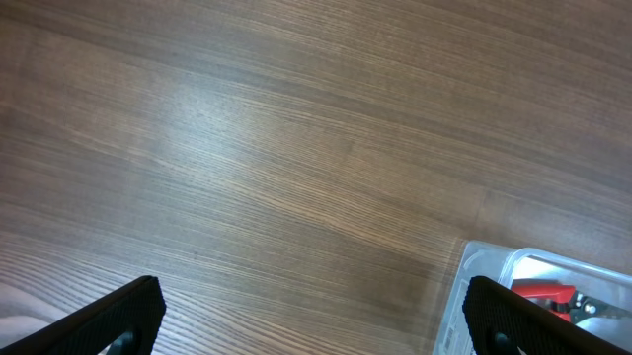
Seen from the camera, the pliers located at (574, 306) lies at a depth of 36 cm.
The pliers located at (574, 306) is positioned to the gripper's right.
